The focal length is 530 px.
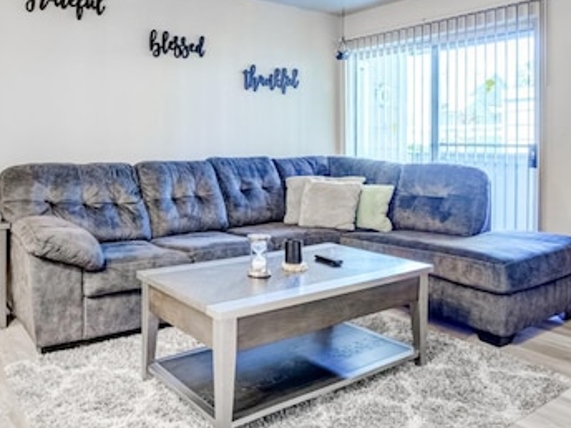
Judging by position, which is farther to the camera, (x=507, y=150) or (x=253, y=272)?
(x=507, y=150)

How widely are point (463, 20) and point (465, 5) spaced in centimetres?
13

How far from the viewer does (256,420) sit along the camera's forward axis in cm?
205

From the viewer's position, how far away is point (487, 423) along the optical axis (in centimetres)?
218

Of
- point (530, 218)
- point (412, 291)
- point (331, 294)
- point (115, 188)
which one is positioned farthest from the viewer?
point (530, 218)

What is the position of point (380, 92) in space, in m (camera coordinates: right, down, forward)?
(0.86, -1.13, 5.01)

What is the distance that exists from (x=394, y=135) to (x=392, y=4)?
1.17 meters

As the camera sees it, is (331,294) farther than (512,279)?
No

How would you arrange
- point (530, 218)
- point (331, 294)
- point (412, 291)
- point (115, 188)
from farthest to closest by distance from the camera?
point (530, 218)
point (115, 188)
point (412, 291)
point (331, 294)

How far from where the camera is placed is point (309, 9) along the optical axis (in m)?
4.98

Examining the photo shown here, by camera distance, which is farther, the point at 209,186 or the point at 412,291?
the point at 209,186

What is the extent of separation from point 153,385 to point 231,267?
62 cm

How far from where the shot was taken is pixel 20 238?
268cm

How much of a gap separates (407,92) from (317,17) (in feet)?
3.79

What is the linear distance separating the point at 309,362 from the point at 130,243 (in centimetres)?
141

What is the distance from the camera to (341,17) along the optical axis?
5.27 m

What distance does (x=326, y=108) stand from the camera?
5.31m

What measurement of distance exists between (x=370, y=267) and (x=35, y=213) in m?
1.97

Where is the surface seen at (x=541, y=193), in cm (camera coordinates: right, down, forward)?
(181, -16, 408)

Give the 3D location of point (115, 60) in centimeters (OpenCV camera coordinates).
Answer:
(-127, -114, 377)

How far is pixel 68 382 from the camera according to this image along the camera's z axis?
2304 millimetres

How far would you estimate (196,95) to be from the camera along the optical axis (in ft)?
14.1

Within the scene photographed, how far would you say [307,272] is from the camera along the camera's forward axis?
2425 millimetres
